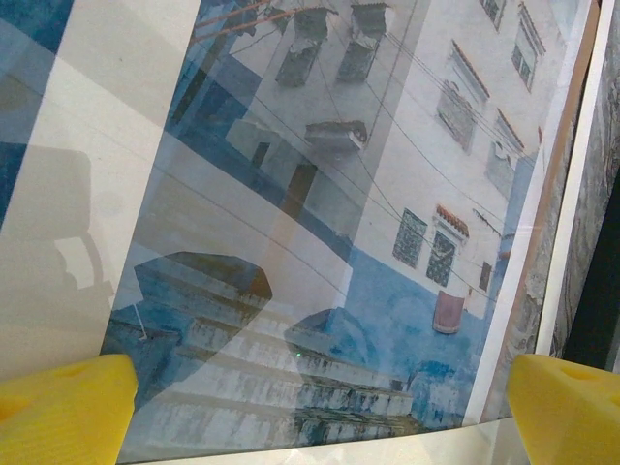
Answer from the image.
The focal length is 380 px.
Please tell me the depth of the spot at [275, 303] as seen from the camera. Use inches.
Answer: 5 inches
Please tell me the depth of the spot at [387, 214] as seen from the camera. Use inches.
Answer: 6 inches
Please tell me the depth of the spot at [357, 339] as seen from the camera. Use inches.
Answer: 6 inches
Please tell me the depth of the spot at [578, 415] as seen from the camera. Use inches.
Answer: 3 inches
